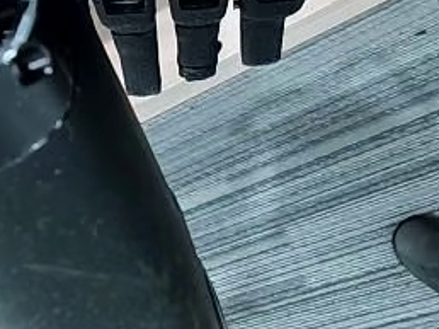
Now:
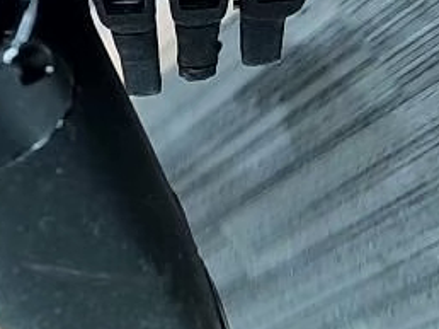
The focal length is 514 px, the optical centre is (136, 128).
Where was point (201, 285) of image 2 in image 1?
on the gripper
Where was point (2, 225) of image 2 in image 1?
on the gripper
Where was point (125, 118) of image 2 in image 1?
on the gripper
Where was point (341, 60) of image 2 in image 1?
out of view
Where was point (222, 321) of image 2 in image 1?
on the gripper
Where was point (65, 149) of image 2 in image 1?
on the gripper
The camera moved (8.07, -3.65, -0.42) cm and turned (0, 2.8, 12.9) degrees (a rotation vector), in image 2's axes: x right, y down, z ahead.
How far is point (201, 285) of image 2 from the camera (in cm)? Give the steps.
Same point in image 1: it moves with the camera, so can't triangulate
Depth by eye ≈ 8.4 cm
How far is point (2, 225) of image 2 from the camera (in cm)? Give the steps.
Same point in image 1: it moves with the camera, so can't triangulate
Depth by eye ≈ 6.4 cm
